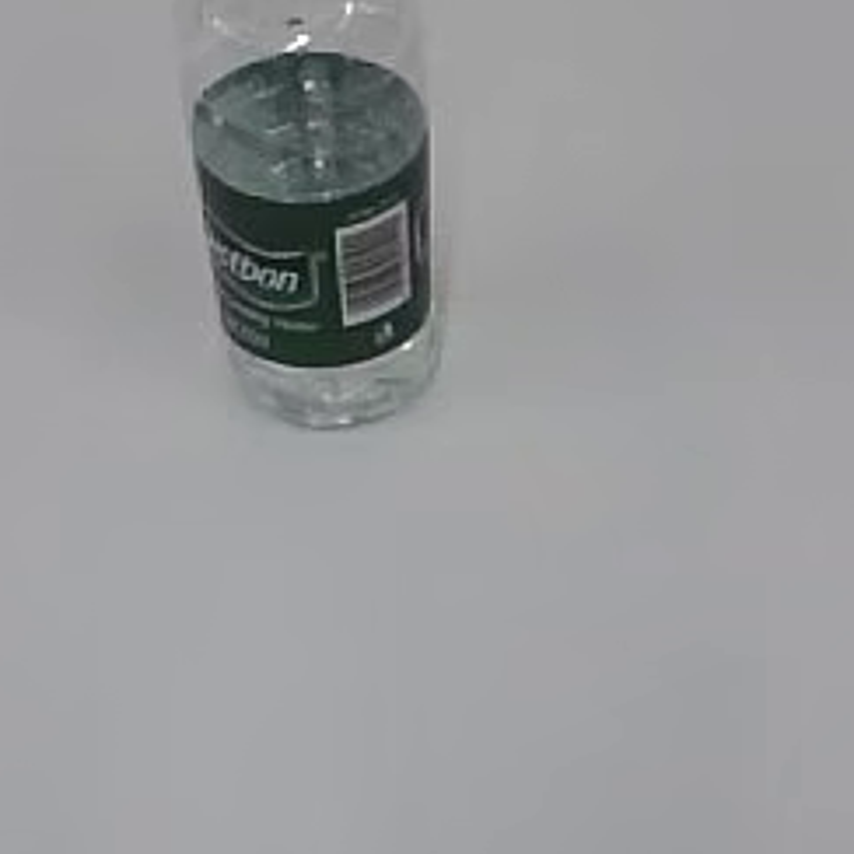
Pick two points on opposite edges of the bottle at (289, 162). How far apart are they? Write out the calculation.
Physical size ≈ 5.5 cm
Edge pixels: (198, 168), (428, 155)
Apparent size = √((428 − 198)² + (168 − 155)²) = 230 px
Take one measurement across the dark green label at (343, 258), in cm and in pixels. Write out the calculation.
Physical size ≈ 5.4 cm
Edge pixels: (216, 271), (428, 251)
Apparent size = √((428 − 216)² + (271 − 251)²) = 213 px
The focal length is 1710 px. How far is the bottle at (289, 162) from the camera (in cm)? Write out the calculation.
Depth = focal length × physical size / apparent size = 1710 × 5.5 / 230 = 40.9 cm
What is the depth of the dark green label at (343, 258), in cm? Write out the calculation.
Depth = focal length × physical size / apparent size = 1710 × 5.4 / 213 = 43.4 cm
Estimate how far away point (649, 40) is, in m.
0.584
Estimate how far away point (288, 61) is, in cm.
38.6
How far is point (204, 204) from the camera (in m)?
0.422
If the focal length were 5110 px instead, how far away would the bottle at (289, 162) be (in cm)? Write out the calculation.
Depth = focal length × physical size / apparent size = 5110 × 5.5 / 230 = 122.2 cm
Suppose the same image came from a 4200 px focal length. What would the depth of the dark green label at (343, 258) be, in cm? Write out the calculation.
Depth = focal length × physical size / apparent size = 4200 × 5.4 / 213 = 106.5 cm
